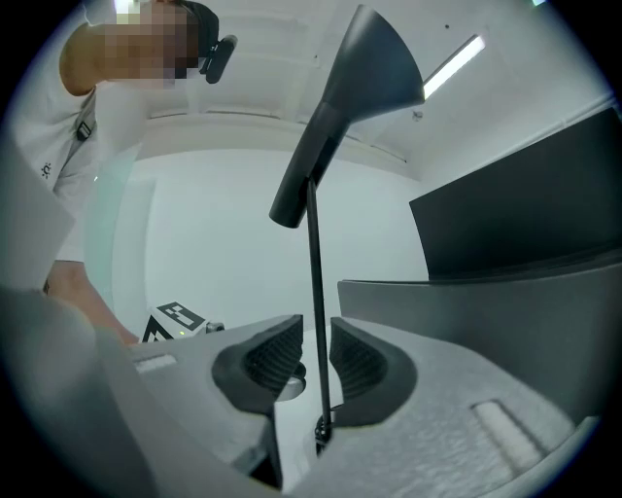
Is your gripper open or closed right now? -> My gripper is open, with a gap between its two black ridged fingers.
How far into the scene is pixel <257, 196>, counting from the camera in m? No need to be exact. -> Pixel <257, 196> sits about 1.4 meters away.
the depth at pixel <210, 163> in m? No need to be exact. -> 1.3 meters or so.
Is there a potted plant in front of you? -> No, I don't see a potted plant.
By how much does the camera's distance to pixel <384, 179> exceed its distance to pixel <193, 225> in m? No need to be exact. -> It's 1.0 meters deeper.
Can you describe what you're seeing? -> I see a black desk lamp with a cone-shaped shade and a thin stem rising beyond my gripper's fingers in a white room, with dark panels on the right and a person in a white top and a dark cap on the left.
